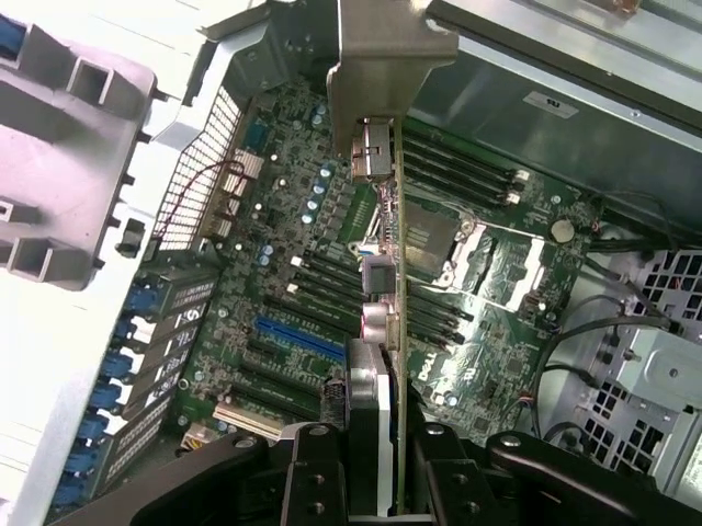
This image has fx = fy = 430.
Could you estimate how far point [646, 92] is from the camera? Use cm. 21.7cm
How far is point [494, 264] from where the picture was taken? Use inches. 14.4in
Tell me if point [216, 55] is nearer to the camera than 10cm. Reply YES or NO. NO
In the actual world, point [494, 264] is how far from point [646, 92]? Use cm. 17.5cm
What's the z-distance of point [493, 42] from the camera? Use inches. 8.5in
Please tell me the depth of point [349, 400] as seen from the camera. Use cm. 11.5cm
